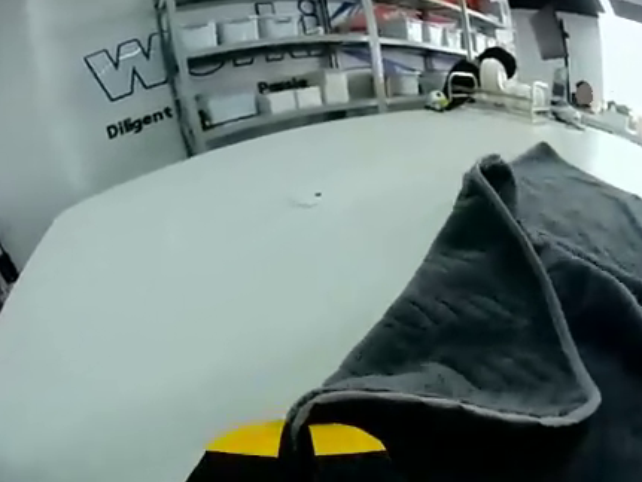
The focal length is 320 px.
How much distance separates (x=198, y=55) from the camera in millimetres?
1661

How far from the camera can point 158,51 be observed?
191.2cm

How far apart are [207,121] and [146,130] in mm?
521

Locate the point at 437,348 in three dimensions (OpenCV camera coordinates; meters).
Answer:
(0.065, 0.057, 0.157)

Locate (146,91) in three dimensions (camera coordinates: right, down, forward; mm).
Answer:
(-1293, -1209, 1979)

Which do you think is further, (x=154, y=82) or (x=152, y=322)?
(x=154, y=82)

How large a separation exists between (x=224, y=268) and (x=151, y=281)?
0.255 feet

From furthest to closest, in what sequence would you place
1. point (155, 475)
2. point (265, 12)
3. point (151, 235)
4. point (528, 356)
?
1. point (265, 12)
2. point (151, 235)
3. point (528, 356)
4. point (155, 475)

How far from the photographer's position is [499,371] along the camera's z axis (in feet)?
0.444

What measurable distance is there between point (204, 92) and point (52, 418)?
2609 mm

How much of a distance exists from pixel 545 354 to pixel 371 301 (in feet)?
0.409

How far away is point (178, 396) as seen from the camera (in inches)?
6.21

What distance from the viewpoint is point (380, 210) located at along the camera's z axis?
0.347 meters

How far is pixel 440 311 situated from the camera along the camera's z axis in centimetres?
18.1

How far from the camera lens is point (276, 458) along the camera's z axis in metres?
0.072

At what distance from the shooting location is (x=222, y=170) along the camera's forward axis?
623mm

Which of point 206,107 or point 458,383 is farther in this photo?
point 206,107

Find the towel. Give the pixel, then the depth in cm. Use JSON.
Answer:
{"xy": [541, 329], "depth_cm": 15.0}
